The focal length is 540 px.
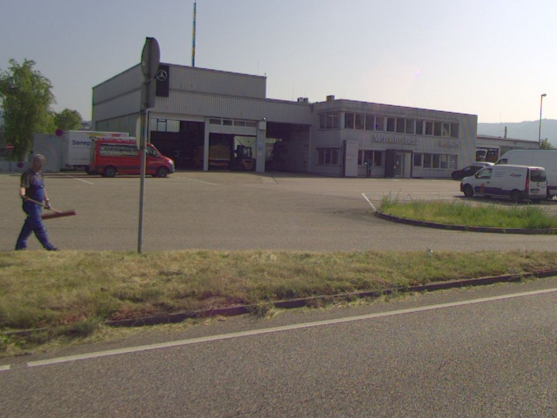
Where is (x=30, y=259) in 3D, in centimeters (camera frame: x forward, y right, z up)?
(714, -311, -59)

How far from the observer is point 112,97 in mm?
52288

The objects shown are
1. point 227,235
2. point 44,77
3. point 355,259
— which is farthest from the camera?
point 44,77

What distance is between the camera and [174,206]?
16.9 metres

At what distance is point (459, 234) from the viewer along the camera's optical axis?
1293cm

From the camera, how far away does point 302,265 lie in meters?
7.04

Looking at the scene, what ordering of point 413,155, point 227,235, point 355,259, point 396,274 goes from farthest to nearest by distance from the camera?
point 413,155 → point 227,235 → point 355,259 → point 396,274

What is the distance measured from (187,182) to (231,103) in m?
19.7

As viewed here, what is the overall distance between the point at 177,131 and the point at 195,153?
15921mm

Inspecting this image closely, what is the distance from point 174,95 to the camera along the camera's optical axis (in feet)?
146

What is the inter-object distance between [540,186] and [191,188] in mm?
16886

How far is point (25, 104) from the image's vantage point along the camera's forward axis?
75.7 m

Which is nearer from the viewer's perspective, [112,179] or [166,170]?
[112,179]

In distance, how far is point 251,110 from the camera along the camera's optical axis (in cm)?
4780

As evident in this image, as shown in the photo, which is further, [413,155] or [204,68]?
[413,155]

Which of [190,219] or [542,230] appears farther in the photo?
[542,230]

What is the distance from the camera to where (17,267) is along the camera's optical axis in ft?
21.5

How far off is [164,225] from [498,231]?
8.58m

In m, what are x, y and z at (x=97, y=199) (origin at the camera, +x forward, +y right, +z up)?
(18.51, -5.98, 0.34)

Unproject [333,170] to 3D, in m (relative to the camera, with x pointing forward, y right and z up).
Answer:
(47.32, 4.97, 3.30)

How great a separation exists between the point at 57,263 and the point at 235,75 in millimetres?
41599

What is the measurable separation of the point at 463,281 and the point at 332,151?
50697 mm

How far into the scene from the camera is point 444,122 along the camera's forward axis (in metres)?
54.7
